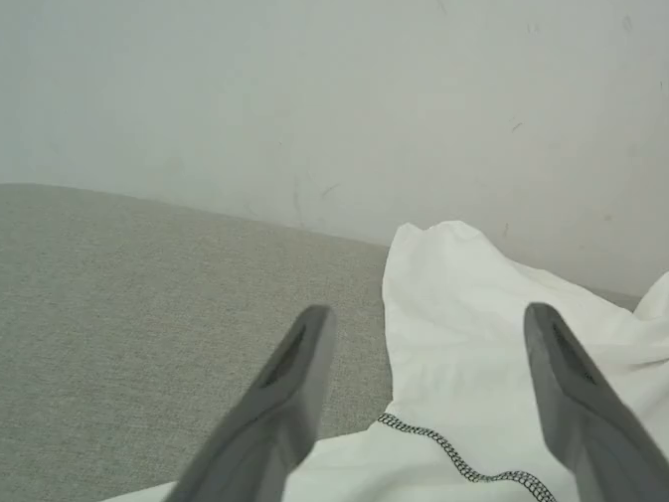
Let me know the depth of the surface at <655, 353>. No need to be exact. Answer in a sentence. The estimated depth of the surface at <655, 353> from the camera is 12 in.
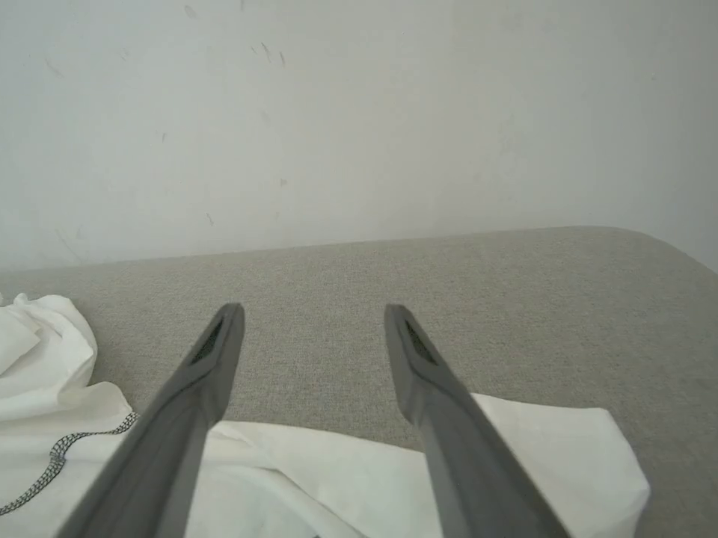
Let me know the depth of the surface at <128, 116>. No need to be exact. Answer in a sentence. The estimated depth of the surface at <128, 116> from the camera is 18 in.
